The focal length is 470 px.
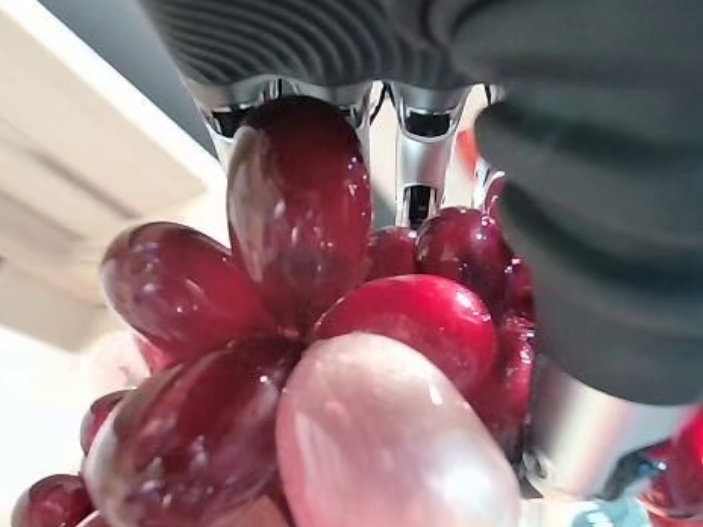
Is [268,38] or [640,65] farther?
[268,38]

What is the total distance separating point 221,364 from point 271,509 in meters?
0.026

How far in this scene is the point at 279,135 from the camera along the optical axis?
82 millimetres

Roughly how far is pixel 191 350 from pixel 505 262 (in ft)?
0.215

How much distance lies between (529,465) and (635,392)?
0.087 feet

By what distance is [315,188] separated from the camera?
81 millimetres

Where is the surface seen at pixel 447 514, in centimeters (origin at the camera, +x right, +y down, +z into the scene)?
(1.3, 3.5, 6.2)

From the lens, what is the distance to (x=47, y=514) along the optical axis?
0.312ft

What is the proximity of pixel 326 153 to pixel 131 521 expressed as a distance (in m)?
0.063

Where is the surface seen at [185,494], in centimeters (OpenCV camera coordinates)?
(-2.3, 3.2, 6.4)

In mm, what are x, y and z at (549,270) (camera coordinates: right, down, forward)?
(26, 1, 62)

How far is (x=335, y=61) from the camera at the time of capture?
0.258 feet

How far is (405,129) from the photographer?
0.440 feet

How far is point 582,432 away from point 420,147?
0.094 meters

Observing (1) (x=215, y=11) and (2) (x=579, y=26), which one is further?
(1) (x=215, y=11)

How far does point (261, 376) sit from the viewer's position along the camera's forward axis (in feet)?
0.247

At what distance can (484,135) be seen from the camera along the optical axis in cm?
6.3

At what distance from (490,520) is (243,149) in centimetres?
7.0

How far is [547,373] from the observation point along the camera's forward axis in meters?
0.071

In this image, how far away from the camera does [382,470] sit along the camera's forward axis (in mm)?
65
